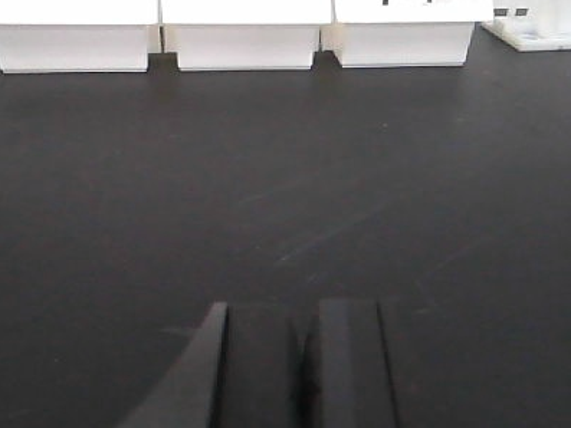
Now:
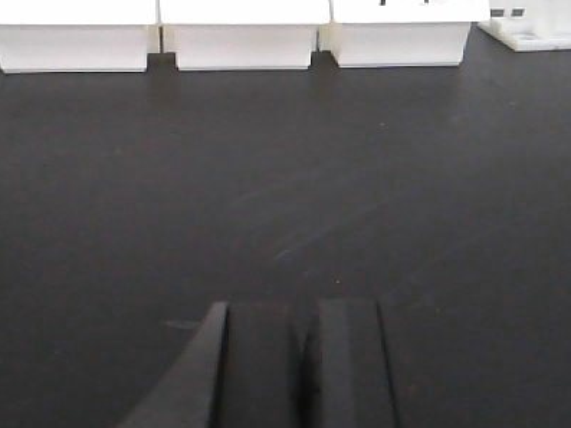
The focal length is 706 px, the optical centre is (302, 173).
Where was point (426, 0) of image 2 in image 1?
[429, 0]
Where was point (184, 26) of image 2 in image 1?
[185, 26]
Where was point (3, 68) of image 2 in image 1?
[3, 68]
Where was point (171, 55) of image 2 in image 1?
[172, 55]
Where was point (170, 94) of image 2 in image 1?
[171, 94]
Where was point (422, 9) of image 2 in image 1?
[425, 8]
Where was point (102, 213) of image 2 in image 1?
[103, 216]
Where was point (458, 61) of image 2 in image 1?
[461, 61]
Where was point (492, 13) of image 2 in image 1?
[496, 13]
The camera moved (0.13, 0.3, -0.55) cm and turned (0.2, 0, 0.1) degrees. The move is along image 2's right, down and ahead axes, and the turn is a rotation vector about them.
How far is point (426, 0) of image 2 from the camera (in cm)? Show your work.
Match in image 1: (429, 0)
Lens distortion: small
Without the rotation = (429, 0) rotated by (-0.2, 0, -0.1) degrees = (429, 2)
Parallax in x = 429 − 426 = 3 px, too small to triangulate
Estimated depth ≈ 76.7 cm
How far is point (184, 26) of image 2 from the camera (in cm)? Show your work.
Match in image 1: (185, 26)
Lens distortion: small
Without the rotation = (185, 26) rotated by (-0.2, 0, -0.1) degrees = (185, 29)
Parallax in y = 29 − 26 = 3 px, too small to triangulate
Estimated depth ≈ 64.4 cm
